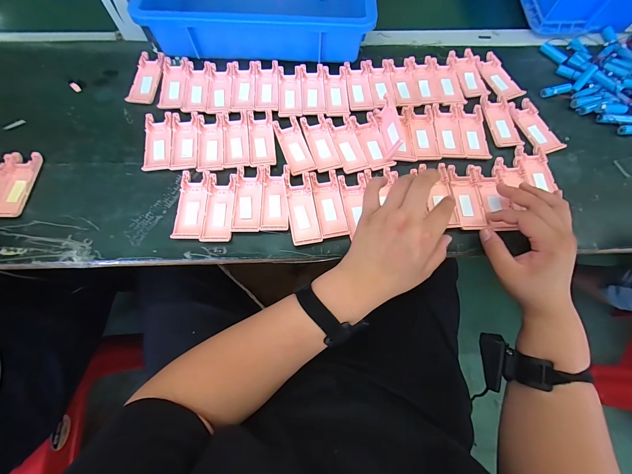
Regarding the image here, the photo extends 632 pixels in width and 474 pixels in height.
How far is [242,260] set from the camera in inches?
15.30

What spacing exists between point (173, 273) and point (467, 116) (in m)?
0.571

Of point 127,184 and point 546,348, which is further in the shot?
point 127,184

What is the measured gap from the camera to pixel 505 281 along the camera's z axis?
36.2 centimetres

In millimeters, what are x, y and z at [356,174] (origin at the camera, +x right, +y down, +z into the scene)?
(60, -93, 426)

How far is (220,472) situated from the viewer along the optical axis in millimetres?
227

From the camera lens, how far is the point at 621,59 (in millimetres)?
485

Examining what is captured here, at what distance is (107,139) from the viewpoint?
45.1 cm

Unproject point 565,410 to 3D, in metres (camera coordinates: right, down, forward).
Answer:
(0.282, 0.196, 0.323)

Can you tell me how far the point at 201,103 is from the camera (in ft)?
1.548

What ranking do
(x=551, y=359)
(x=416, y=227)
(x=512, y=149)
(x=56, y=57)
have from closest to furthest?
1. (x=416, y=227)
2. (x=551, y=359)
3. (x=512, y=149)
4. (x=56, y=57)

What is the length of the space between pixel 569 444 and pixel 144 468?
425mm

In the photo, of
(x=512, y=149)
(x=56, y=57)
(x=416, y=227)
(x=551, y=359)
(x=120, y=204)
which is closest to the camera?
(x=416, y=227)

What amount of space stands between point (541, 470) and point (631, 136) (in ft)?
1.683

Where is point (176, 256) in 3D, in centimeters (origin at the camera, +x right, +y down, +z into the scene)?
(-18.8, 2.6, 38.4)

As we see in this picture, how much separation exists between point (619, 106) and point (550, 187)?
20.9cm

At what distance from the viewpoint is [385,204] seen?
0.335 meters

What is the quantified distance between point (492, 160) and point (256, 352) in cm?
43.7

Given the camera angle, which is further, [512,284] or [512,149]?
[512,149]

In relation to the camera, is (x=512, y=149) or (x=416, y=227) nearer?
(x=416, y=227)

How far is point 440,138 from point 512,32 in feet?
0.955

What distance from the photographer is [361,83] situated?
0.492 meters

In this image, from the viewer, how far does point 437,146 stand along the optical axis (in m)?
0.450
